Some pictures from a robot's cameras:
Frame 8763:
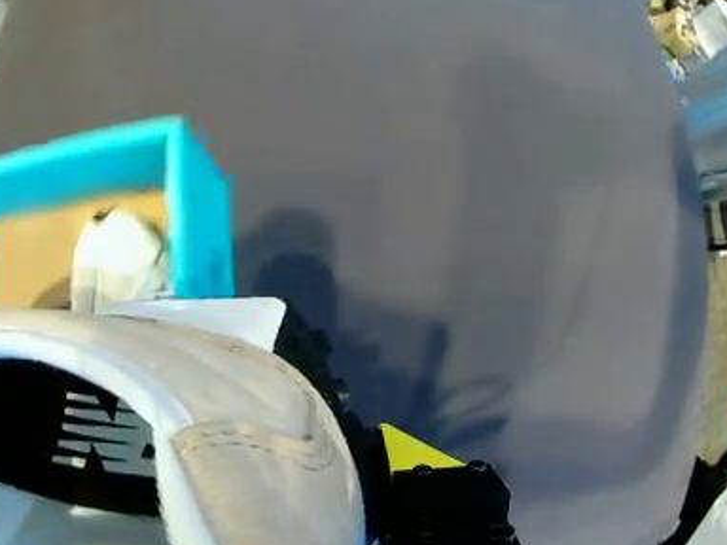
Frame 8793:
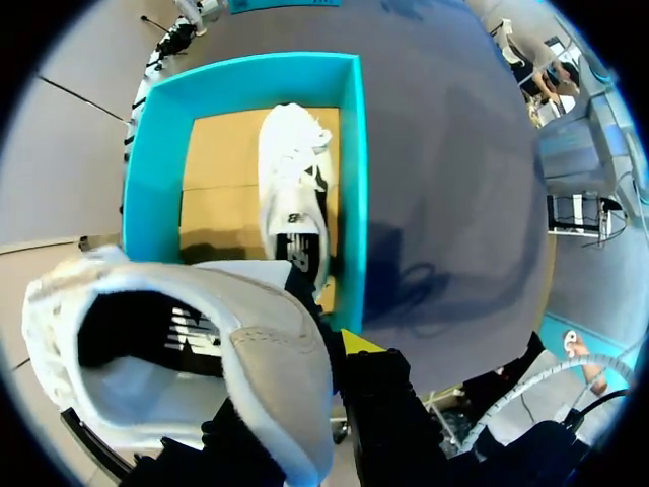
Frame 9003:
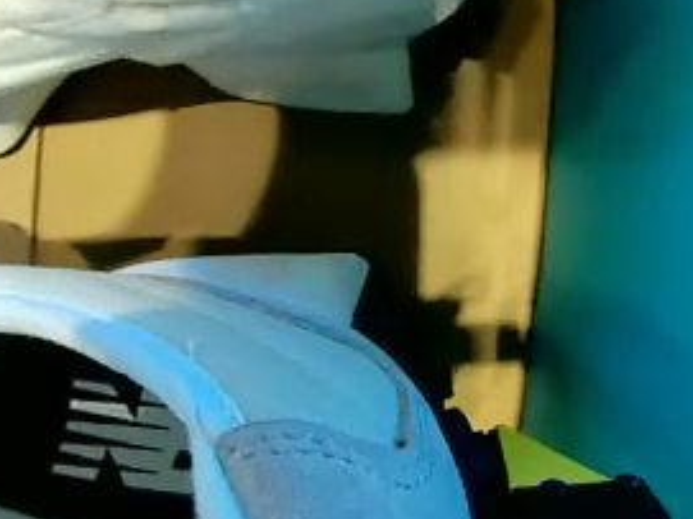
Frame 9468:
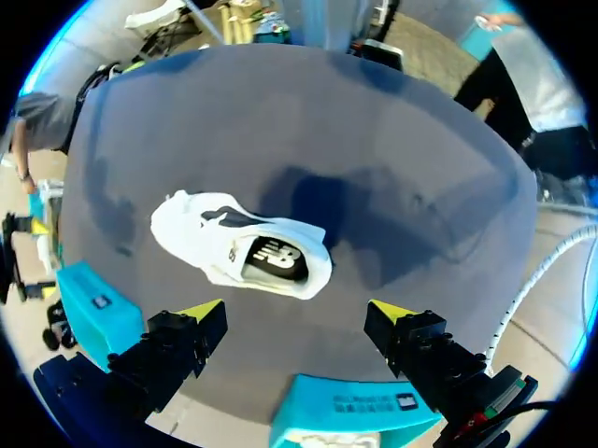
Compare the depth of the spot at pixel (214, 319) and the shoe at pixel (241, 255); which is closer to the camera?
spot at pixel (214, 319)

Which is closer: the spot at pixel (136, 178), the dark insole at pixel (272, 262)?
dark insole at pixel (272, 262)

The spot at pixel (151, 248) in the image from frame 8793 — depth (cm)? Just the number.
24.8

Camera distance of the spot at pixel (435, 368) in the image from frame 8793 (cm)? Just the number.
38.0

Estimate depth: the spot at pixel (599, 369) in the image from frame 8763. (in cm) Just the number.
39.7

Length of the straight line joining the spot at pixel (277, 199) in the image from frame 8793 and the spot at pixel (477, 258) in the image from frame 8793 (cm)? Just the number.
39.8

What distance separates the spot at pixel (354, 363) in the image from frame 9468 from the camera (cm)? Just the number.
32.4

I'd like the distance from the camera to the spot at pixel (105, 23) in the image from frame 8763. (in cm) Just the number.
31.7

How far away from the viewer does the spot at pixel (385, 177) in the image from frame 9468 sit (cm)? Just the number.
28.0

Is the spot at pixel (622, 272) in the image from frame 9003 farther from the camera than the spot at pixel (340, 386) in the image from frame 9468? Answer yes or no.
no

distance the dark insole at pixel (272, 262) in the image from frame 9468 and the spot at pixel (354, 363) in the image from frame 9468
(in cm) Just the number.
28.3

